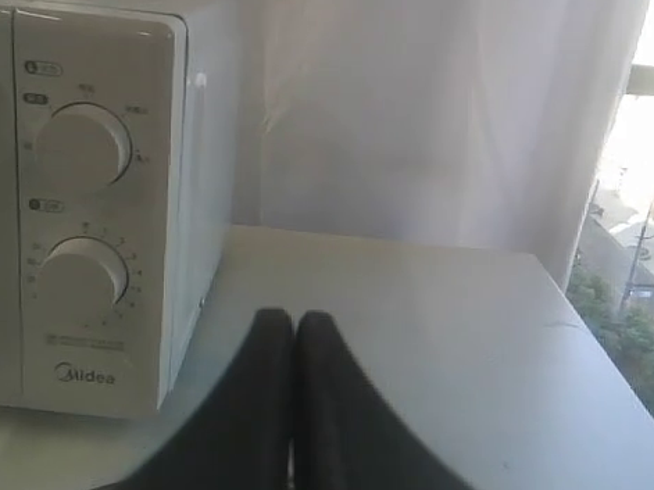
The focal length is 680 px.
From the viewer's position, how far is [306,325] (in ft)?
0.366

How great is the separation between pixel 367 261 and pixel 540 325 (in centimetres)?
17.2

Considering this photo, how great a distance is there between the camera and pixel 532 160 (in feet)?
2.641

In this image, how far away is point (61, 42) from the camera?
0.320 metres

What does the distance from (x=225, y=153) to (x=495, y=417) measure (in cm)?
28.7

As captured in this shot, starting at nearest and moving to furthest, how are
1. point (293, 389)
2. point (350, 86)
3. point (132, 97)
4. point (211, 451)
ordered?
point (211, 451)
point (293, 389)
point (132, 97)
point (350, 86)

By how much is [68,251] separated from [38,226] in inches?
1.01

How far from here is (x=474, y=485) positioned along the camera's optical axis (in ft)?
1.381

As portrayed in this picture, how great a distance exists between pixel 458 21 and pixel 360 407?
2.362ft

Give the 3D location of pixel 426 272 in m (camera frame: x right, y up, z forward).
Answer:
(0.097, -0.027, 0.681)

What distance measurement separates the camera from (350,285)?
0.639 metres

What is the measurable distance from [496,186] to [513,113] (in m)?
0.088

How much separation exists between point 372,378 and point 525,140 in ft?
1.343

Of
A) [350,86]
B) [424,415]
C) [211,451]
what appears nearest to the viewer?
[211,451]

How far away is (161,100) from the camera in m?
0.334

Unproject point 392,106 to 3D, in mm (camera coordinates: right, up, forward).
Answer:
(74, 158, 772)

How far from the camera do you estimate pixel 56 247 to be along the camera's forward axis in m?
0.364

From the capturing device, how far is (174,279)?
1.330 ft

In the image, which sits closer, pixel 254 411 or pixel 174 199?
pixel 254 411

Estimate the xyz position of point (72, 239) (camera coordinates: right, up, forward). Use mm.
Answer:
(-136, 3, 362)

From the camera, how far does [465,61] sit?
2.485 feet

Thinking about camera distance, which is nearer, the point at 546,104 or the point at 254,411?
the point at 254,411

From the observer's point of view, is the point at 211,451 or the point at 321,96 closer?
the point at 211,451
